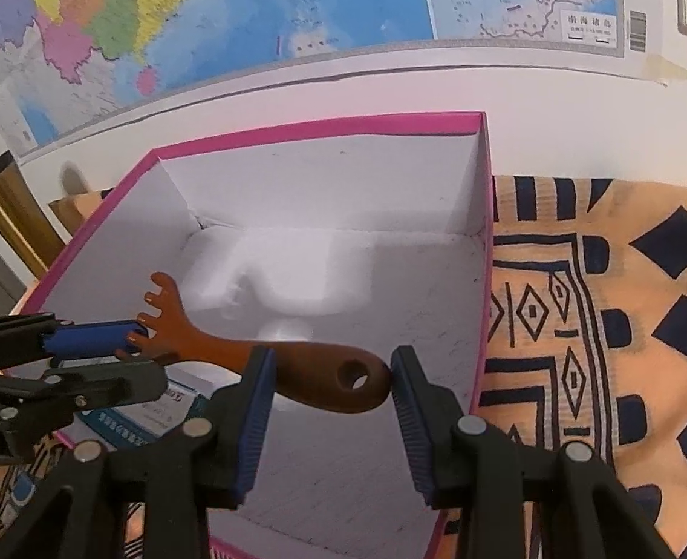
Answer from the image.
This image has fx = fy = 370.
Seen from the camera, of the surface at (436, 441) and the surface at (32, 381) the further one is the surface at (32, 381).
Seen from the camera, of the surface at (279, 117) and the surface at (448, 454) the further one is the surface at (279, 117).
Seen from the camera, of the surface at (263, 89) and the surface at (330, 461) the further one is the surface at (263, 89).
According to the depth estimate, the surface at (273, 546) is 16.7 centimetres from the camera.
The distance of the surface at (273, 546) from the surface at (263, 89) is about 32.5 centimetres.
